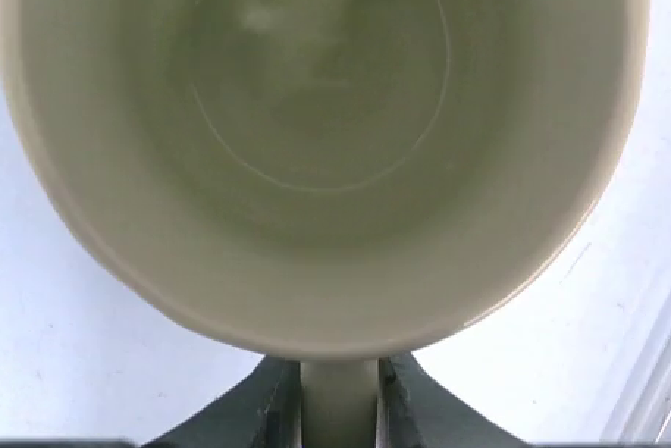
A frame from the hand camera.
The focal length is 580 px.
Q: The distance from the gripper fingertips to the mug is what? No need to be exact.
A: 4 cm.
